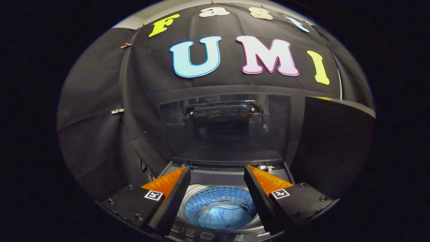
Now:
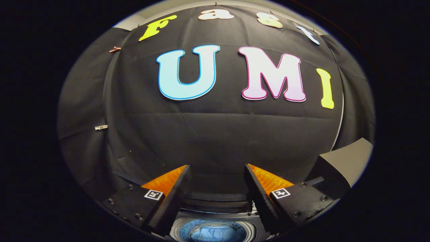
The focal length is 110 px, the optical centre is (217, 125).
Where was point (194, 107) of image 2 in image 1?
[204, 81]
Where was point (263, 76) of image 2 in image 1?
[258, 56]
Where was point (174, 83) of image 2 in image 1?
[187, 65]
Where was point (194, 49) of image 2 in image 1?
[200, 40]
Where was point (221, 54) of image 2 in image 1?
[222, 43]
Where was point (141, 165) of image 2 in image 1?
[155, 143]
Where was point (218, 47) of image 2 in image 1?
[220, 37]
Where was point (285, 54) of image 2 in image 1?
[275, 40]
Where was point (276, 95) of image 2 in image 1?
[271, 70]
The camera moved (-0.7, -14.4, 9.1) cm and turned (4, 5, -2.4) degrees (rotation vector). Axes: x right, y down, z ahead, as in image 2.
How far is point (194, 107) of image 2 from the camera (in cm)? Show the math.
Match in image 1: (204, 81)
Lens distortion: too large to triangulate
Estimated depth ≈ 47.3 cm
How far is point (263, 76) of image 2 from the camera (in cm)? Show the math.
Match in image 1: (258, 56)
Lens distortion: too large to triangulate
Estimated depth ≈ 42.6 cm
